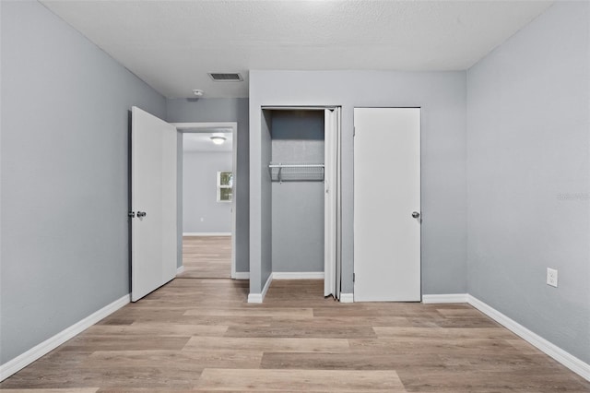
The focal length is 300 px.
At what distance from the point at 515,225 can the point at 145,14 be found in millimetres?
3322

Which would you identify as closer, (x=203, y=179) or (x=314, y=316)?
(x=314, y=316)

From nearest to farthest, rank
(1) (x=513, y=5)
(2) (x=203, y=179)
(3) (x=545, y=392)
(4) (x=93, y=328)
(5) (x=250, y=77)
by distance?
(3) (x=545, y=392), (1) (x=513, y=5), (4) (x=93, y=328), (5) (x=250, y=77), (2) (x=203, y=179)

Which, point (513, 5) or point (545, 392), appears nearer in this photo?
point (545, 392)

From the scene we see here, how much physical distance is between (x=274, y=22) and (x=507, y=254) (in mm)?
2696

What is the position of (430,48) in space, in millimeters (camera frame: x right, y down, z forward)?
(1223, -1331, 2711)

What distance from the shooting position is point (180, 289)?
363cm

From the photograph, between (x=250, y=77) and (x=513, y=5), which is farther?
(x=250, y=77)

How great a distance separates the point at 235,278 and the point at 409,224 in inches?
93.5

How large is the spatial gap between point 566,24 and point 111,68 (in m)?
3.70

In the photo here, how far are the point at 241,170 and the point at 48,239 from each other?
7.75 ft

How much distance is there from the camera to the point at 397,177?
10.3 ft

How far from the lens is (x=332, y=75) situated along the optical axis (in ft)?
10.4

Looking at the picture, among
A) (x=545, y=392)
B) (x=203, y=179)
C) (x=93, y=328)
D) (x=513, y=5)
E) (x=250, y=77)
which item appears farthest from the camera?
(x=203, y=179)

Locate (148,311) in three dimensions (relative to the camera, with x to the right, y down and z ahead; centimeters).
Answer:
(-142, 112, 293)

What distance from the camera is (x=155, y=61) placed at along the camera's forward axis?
3.00 meters

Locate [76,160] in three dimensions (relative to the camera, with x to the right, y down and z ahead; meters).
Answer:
(-1.77, -0.30, 2.44)

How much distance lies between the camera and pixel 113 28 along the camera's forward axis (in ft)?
7.89

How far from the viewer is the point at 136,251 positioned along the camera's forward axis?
314 centimetres

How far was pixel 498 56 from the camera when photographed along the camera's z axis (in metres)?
2.67

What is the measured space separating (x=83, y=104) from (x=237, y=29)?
144 cm

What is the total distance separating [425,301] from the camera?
10.3 feet

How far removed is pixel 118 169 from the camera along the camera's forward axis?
3.05 metres
